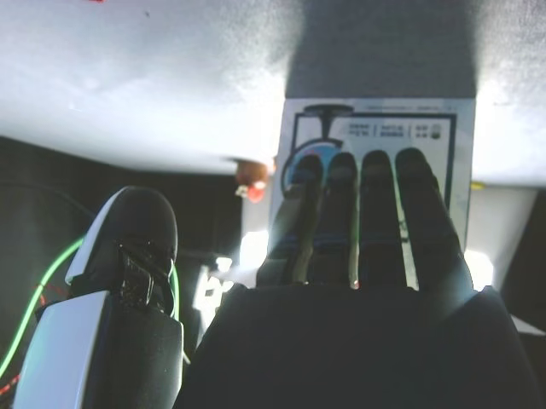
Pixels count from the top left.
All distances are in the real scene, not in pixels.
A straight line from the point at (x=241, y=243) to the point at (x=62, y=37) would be 0.581 m long.
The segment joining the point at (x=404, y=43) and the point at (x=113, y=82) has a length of 0.232 m.
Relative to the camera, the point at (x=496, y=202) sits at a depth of 0.504 m.
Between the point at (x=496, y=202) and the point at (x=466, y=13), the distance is 0.506 m.
